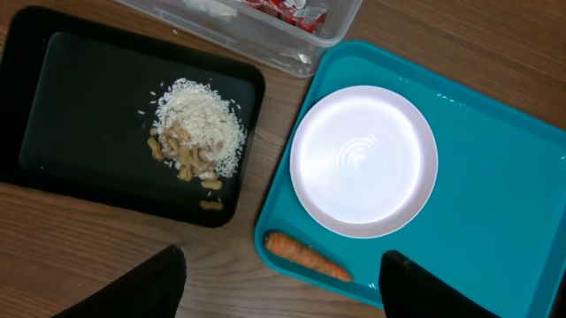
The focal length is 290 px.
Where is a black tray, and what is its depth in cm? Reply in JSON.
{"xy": [53, 105], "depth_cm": 33.5}
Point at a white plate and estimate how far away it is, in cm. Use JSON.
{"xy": [363, 161], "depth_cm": 36.9}
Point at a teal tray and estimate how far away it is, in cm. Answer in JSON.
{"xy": [495, 220], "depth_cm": 39.2}
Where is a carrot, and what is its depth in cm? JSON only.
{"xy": [304, 256], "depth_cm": 34.3}
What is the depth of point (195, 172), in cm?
34.5
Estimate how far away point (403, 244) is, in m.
0.379
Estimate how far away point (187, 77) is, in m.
0.350
